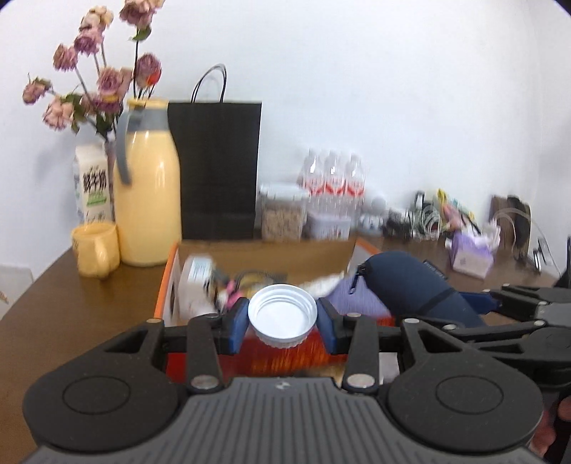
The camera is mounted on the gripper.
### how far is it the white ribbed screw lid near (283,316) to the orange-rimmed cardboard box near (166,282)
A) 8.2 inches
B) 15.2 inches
A) 8.2 inches

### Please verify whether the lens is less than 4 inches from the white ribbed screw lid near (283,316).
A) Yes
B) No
B) No

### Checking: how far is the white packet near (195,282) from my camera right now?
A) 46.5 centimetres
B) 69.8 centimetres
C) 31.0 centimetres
C) 31.0 centimetres

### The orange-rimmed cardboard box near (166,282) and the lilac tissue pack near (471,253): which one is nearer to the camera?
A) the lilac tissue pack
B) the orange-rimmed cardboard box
B) the orange-rimmed cardboard box

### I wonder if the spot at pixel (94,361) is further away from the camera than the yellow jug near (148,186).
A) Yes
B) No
B) No

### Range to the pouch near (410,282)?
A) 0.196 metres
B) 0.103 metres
A) 0.196 metres

